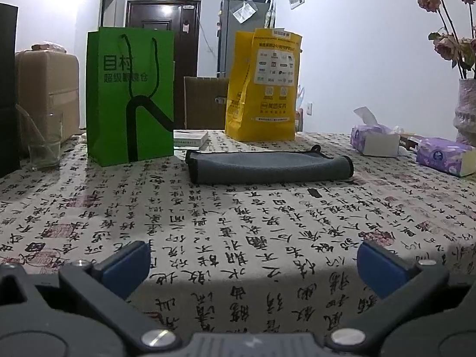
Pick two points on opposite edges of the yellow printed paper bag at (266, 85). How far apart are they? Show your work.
True size ≈ 19.4 cm
Edge pixels: (229, 83), (297, 87)
Size in pixels = √((297 − 229)² + (87 − 83)²) = 68 px
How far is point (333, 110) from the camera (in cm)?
198.0
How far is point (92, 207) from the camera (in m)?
0.397
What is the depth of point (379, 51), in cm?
142.0
